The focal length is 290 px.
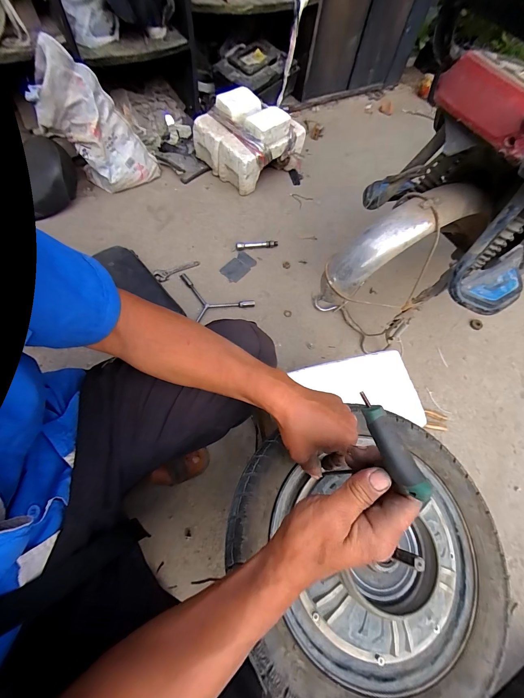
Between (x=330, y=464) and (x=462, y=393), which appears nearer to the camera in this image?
(x=330, y=464)

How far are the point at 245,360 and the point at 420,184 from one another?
1.815 feet

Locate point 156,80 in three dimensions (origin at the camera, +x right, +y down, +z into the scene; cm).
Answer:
(-42.8, -109.6, 118.9)

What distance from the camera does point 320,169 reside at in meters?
1.317

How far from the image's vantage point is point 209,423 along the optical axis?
427 mm

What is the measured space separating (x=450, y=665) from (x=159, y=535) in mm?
507

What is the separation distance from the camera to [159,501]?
24.84 inches

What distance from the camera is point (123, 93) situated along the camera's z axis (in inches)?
42.36

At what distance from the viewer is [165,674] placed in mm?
230

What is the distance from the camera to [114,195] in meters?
0.996

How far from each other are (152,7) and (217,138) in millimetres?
405

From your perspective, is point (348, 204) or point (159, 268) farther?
point (348, 204)

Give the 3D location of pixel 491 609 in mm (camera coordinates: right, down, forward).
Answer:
(278, 315, 352)

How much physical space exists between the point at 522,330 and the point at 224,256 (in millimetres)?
984

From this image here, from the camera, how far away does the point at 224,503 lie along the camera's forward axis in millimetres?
654

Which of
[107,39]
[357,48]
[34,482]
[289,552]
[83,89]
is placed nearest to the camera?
[289,552]

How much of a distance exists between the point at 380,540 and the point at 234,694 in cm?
23.9

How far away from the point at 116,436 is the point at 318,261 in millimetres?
816

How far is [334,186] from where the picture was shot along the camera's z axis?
3.985 ft

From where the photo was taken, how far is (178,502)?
0.639 m

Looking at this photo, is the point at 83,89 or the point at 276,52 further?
the point at 276,52

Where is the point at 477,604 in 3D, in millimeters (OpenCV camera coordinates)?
(263, 313, 357)

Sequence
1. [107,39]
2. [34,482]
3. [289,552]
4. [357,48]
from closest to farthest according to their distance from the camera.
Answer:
[289,552] → [34,482] → [107,39] → [357,48]
